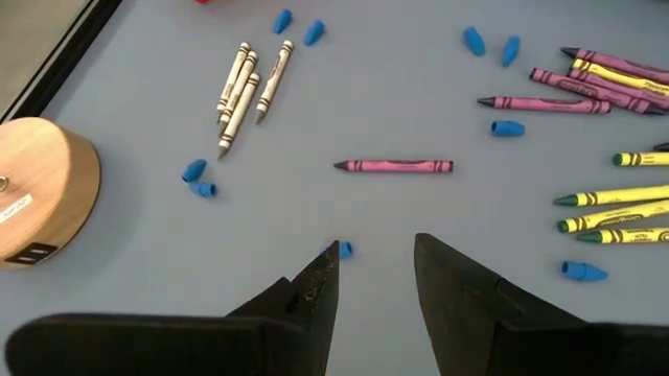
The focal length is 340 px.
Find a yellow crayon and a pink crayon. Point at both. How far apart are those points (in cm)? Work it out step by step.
Yellow crayon: at (607, 73), depth: about 25.0 cm
Pink crayon: at (356, 166), depth: about 26.9 cm
Difference in the image plane: about 19.9 cm
Depth difference = 26.9 - 25.0 = 1.9 cm
Distance = sqrt(difference in the image plane^2 + depth difference^2) = sqrt(19.9^2 + 1.9^2) = 20.0 cm
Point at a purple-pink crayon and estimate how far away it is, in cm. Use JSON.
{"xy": [586, 106], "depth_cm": 24.6}
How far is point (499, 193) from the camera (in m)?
0.245
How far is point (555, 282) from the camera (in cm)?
22.0
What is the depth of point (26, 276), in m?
0.303
